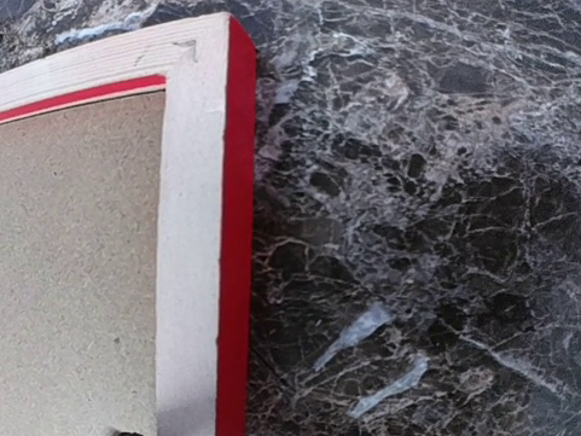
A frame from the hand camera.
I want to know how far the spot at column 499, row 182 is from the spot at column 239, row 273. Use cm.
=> Approximately 6.6 cm.
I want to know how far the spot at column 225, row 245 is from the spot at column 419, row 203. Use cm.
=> Approximately 4.7 cm.
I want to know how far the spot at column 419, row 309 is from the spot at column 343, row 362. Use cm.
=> Approximately 2.3 cm.
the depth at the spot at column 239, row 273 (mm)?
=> Looks like 96 mm.
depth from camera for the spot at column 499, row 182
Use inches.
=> It's about 3.6 in away.
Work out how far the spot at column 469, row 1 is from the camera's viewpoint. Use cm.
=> 9.5 cm.
